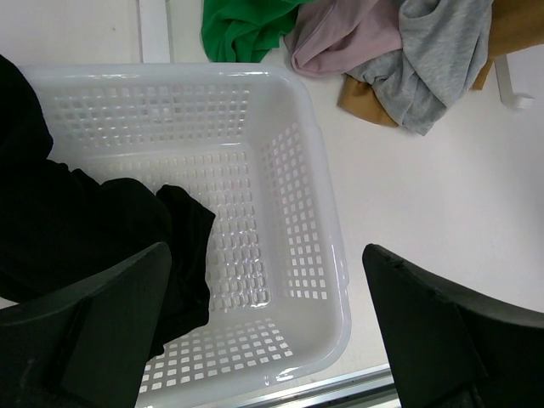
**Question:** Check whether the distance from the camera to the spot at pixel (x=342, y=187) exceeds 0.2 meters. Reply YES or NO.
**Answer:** YES

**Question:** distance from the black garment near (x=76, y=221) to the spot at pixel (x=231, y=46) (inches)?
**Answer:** 10.0 inches

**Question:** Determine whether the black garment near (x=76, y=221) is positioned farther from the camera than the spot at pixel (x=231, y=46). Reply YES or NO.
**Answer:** NO

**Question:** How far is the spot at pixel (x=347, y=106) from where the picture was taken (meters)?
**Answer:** 0.419 meters

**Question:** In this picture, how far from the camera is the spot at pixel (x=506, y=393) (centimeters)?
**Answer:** 6.4 centimeters

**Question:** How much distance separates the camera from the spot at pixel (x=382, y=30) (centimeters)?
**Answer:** 37.1 centimeters

